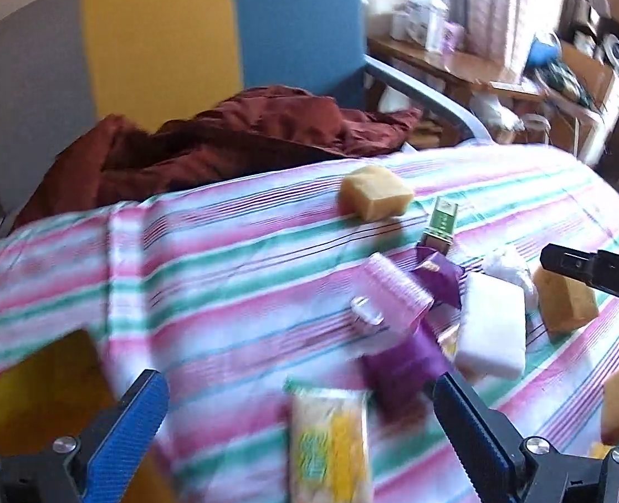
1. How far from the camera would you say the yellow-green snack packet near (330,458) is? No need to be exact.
178 mm
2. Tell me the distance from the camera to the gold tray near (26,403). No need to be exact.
185 mm
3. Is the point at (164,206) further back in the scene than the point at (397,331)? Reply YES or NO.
YES
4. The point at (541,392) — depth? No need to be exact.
231 mm
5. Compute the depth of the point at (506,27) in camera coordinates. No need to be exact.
1030 mm
